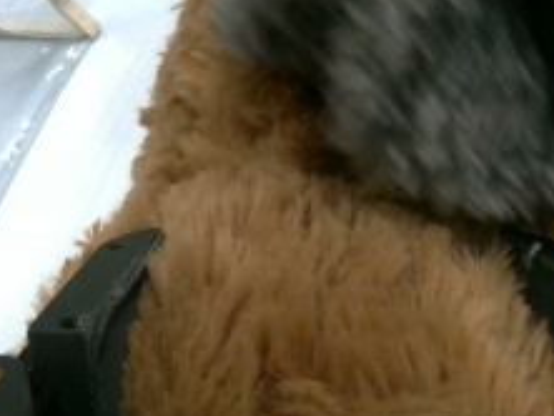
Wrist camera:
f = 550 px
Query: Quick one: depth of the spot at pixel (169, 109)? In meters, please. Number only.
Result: 0.125
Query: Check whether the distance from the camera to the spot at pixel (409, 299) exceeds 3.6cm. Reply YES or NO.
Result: YES
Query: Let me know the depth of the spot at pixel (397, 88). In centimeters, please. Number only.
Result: 8.1
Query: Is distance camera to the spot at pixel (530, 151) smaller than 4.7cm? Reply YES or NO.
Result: NO
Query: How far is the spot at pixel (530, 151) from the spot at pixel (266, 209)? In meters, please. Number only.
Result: 0.043
